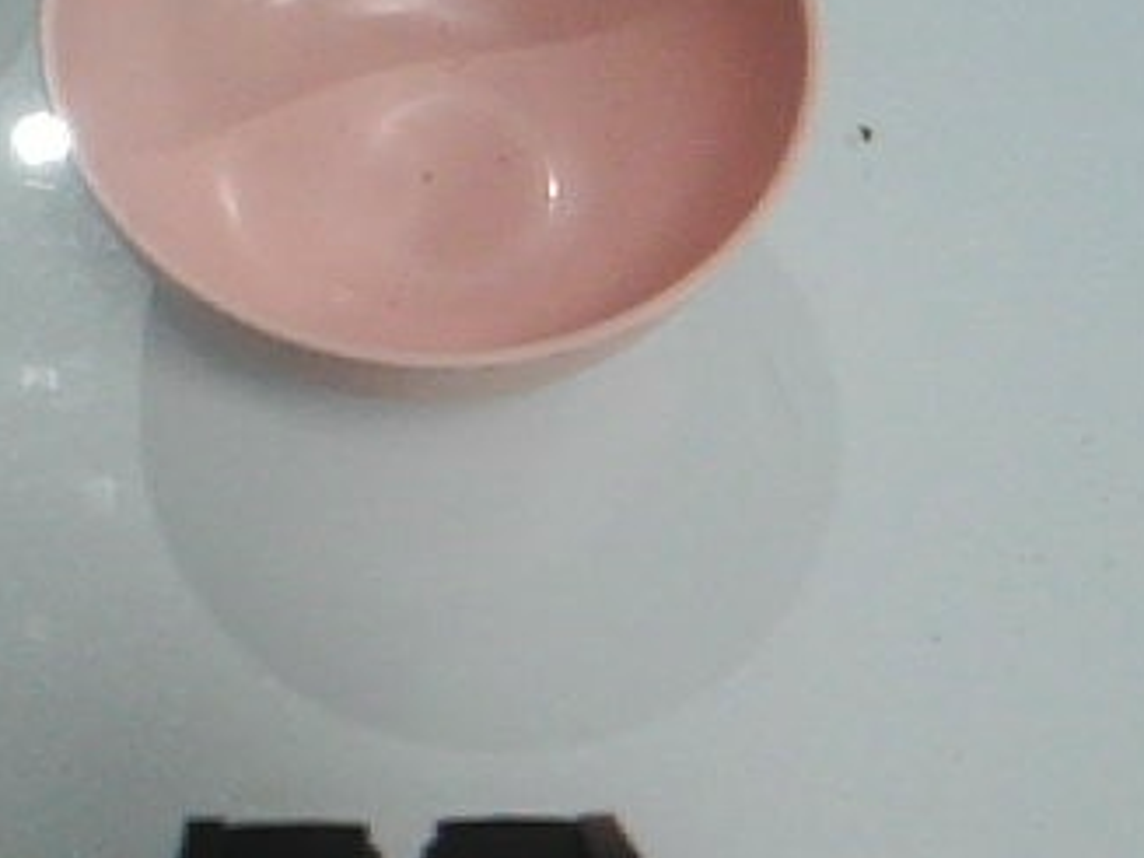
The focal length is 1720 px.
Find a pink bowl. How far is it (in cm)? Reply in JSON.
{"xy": [432, 43], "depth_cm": 35.5}
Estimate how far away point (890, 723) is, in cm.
31.6
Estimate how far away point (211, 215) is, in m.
0.327
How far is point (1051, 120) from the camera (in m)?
0.366
